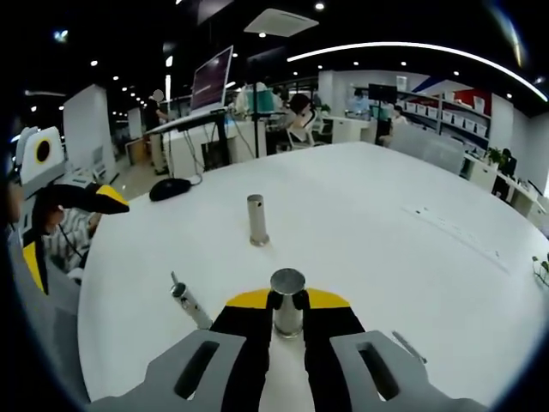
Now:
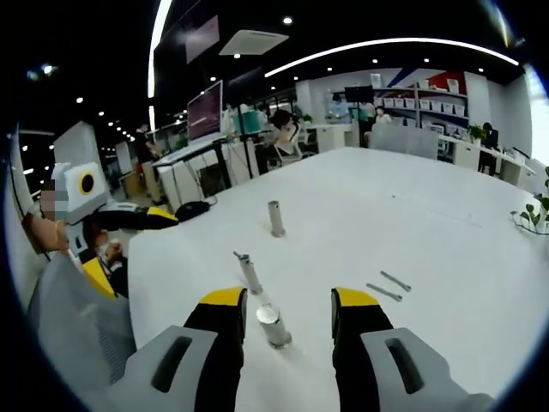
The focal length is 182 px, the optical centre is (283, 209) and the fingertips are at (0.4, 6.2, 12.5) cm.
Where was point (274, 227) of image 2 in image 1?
[254, 233]
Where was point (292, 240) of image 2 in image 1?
[274, 252]
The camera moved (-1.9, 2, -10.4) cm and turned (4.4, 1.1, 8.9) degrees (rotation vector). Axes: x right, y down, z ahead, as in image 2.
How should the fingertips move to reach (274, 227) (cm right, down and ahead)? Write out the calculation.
Same point in image 1: (254, 233)
Lens distortion: small
With the camera's turn undone = (254, 233) rotated by (-4.4, -1.1, -8.9) degrees = (255, 252)
Parallax in y = 252 − 227 = 25 px
Pixels from centre = 252 − 209 = 43 px
Depth = (focal length × move down − pixels from centre × move ahead) ÷ parallax = (182 × 2 − 43 × (-10.4)) ÷ 25 = (364 − (-447.2)) ÷ 25 = 811.2 ÷ 25 = 32.4 cm
Right of the camera = (x − centre x) × depth ÷ focal length = (274 − 283) × 32.4 ÷ 182 = -1.6 cm
Down from the camera = (y − centre y) × depth ÷ focal length = (227 − 209) × 32.4 ÷ 182 = 3.2 cm
From the fingertips = (right, down, depth) − fingertips = (-1.6, 3.2, 32.4) − (0.4, 6.2, 12.5) = (-2.0, -3.0, 19.9) cm
Would the fingertips close on that exact spot? no
